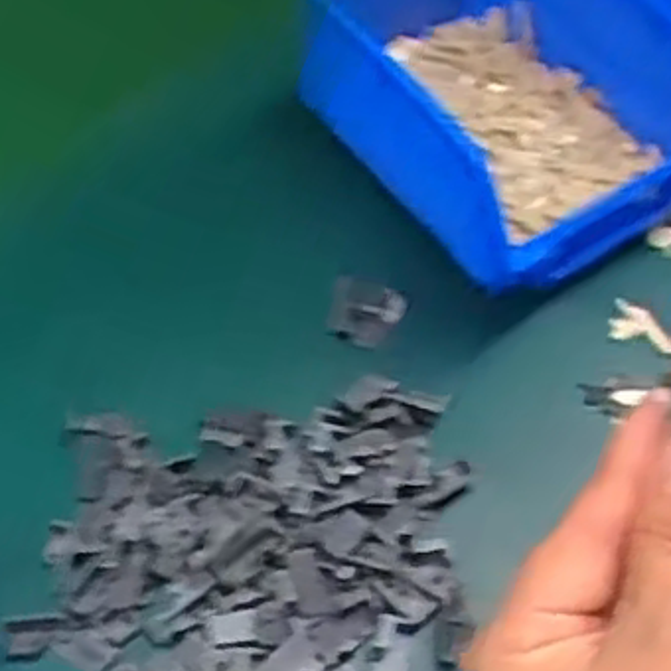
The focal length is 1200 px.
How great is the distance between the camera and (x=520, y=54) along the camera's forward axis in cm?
49.7

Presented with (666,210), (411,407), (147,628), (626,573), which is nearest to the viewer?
(626,573)

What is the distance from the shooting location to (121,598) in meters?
0.368

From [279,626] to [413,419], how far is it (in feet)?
0.292

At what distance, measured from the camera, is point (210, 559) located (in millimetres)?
374

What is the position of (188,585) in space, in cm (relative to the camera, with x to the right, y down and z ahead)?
(-4.6, 7.9, 37.2)

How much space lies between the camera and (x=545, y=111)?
1.563 feet

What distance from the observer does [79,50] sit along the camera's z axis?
75.1 cm

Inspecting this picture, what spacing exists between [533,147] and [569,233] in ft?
0.198

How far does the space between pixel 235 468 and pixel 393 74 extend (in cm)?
14.1

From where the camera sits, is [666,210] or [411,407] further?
[666,210]

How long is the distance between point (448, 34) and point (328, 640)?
0.262 meters

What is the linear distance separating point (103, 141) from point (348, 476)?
247 millimetres

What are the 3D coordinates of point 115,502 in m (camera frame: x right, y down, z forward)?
(-0.071, 0.054, 0.382)

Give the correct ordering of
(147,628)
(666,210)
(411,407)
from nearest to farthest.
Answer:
(147,628) → (411,407) → (666,210)

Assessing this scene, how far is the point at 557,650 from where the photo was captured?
0.897 ft

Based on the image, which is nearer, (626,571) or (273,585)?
(626,571)

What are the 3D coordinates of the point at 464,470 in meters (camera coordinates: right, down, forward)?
(0.043, 0.045, 0.401)

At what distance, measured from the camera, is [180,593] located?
0.370 metres

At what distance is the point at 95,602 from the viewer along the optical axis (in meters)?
0.367

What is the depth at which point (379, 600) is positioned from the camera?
37.4 cm

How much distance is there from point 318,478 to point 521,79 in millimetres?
189
